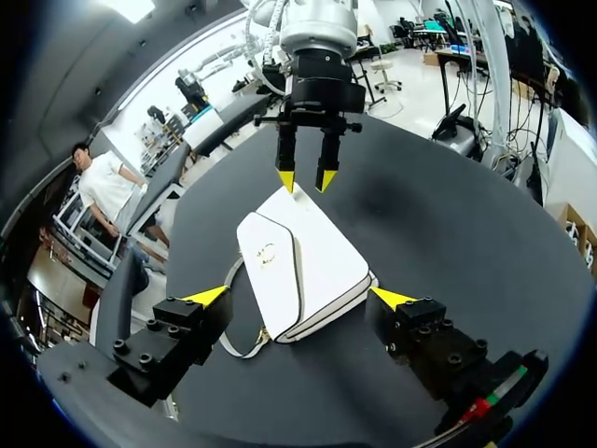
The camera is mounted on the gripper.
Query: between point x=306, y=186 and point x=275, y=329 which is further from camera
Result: point x=306, y=186
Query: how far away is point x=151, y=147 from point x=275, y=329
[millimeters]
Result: 5824
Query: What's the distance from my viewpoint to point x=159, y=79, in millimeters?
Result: 2797
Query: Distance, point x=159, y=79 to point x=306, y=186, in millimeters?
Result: 5164
